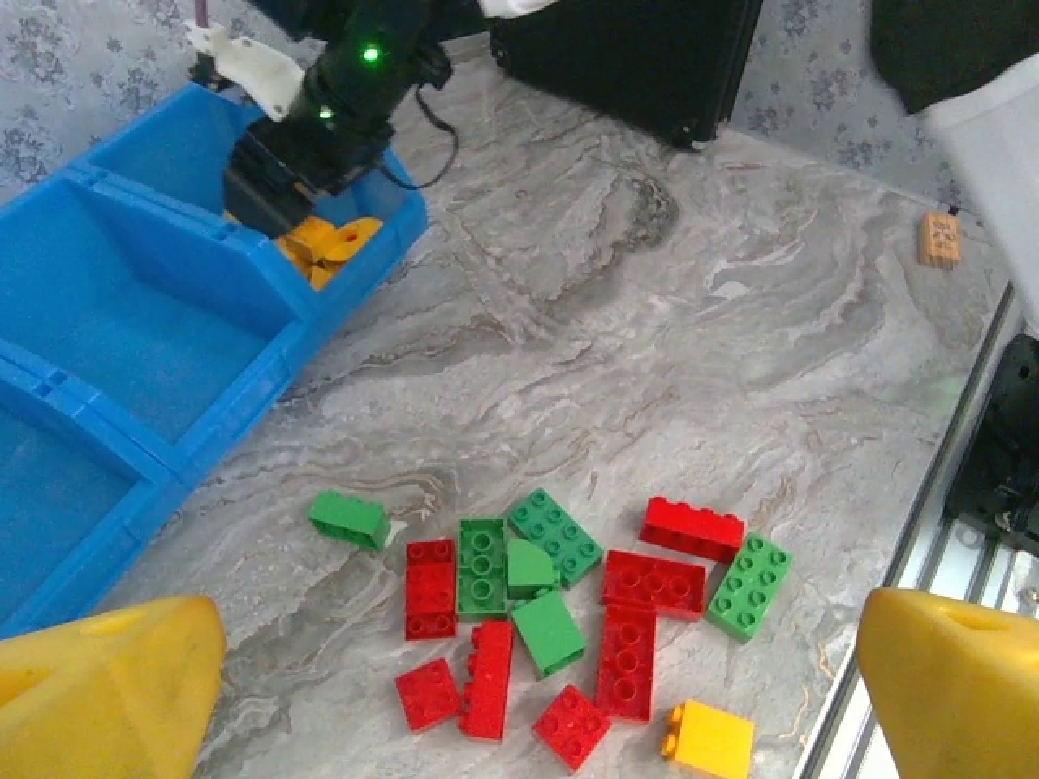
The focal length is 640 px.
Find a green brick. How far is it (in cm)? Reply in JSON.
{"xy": [741, 601], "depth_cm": 40.2}
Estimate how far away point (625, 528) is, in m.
0.45
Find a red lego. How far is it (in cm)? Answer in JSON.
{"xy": [572, 726], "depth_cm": 34.3}
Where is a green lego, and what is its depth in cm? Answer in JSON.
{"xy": [549, 633], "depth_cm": 38.0}
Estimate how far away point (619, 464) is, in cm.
47.9
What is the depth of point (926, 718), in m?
0.08
